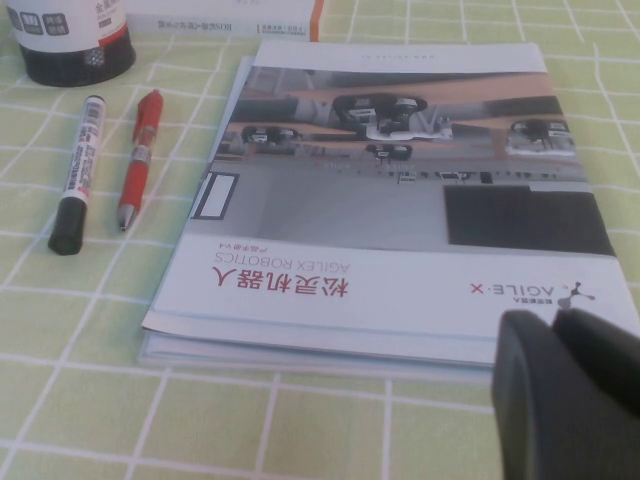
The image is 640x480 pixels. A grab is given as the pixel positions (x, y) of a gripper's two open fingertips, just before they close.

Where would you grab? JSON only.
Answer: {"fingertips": [[56, 171], [116, 165]]}

